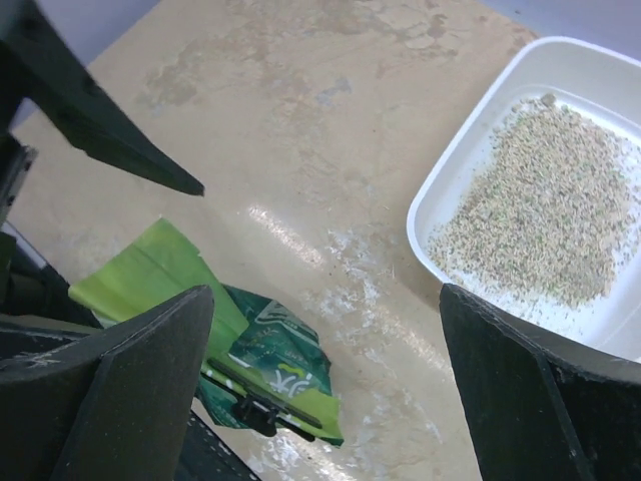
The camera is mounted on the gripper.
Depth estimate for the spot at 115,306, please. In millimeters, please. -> The range from the camera to the spot at 115,306 is 279 millimeters.
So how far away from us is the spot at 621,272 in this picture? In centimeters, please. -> The spot at 621,272 sits 46.2 centimeters from the camera.
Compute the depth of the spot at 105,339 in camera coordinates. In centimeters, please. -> The spot at 105,339 sits 9.2 centimeters from the camera.
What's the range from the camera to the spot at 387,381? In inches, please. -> The camera sees the spot at 387,381 at a depth of 17.7 inches.
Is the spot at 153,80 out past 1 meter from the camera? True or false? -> False
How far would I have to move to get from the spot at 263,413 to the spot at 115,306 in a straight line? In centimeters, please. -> The spot at 263,413 and the spot at 115,306 sit about 13.0 centimeters from each other.
